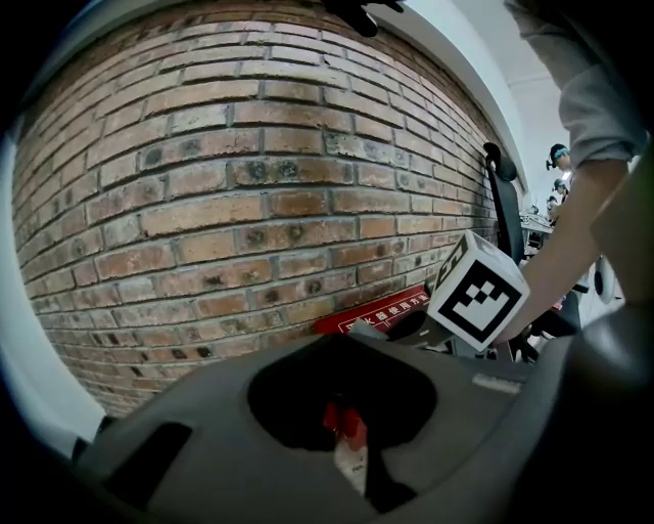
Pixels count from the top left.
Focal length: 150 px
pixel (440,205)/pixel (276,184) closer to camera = pixel (276,184)
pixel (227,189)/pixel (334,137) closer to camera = pixel (227,189)
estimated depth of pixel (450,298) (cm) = 10
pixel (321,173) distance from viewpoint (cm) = 28
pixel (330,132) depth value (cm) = 26
